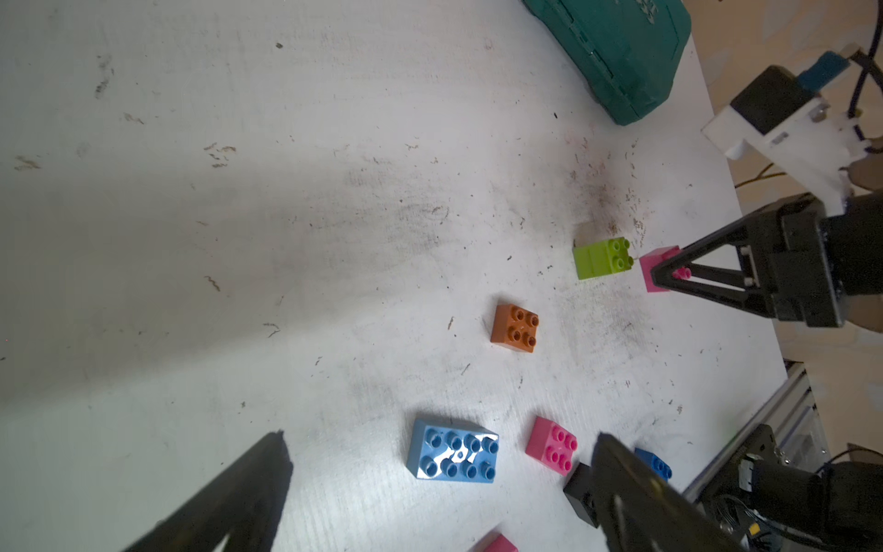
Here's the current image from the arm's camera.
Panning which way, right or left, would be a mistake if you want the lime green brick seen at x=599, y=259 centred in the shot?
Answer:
Left
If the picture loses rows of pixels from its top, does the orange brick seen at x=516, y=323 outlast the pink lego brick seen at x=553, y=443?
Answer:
No
